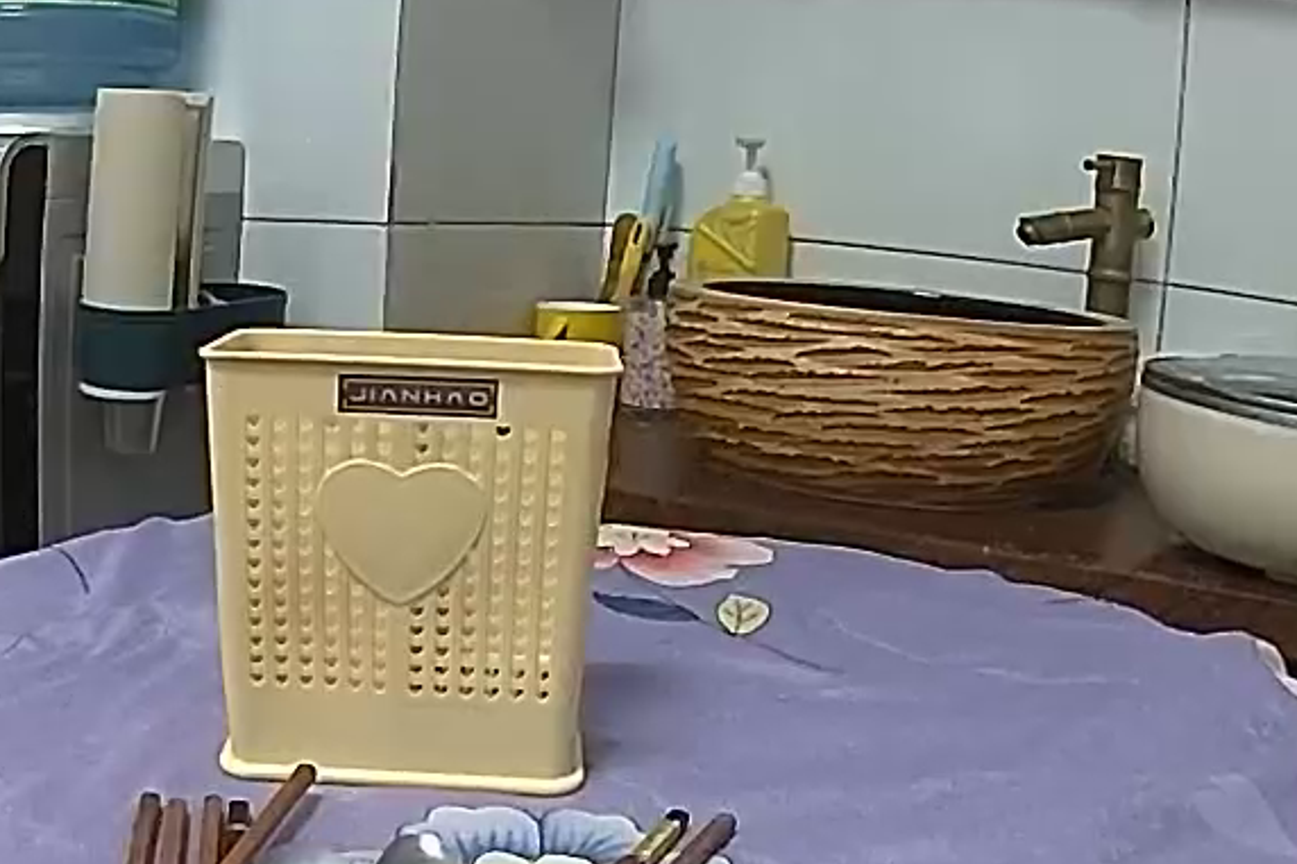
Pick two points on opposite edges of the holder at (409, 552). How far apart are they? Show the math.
True size ≈ 13.0 cm
Edges: (216, 548), (590, 569)
Size in the image = √((590 - 216)² + (569 - 548)²) = 375 px
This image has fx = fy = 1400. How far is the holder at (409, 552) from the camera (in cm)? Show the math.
Distance = focal length × true size / size in the image = 1400 × 13.0 / 375 = 48.5 cm
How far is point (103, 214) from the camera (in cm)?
95.4
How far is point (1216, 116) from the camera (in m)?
1.196
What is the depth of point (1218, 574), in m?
0.894
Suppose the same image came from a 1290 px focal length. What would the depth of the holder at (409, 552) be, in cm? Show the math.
Distance = focal length × true size / size in the image = 1290 × 13.0 / 375 = 44.7 cm
